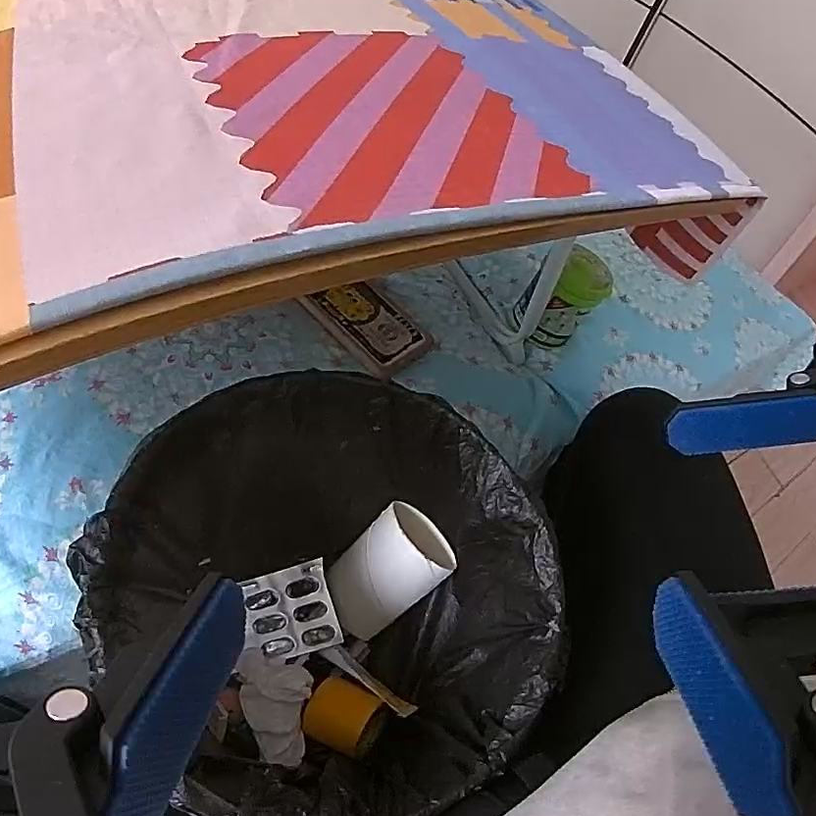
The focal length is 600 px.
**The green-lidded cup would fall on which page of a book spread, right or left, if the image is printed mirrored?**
left

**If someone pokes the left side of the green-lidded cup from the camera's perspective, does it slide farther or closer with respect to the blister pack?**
farther

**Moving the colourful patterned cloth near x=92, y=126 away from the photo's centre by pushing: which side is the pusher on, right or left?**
right

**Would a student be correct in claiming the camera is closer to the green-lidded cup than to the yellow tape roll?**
no

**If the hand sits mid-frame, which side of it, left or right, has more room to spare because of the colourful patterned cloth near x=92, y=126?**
right

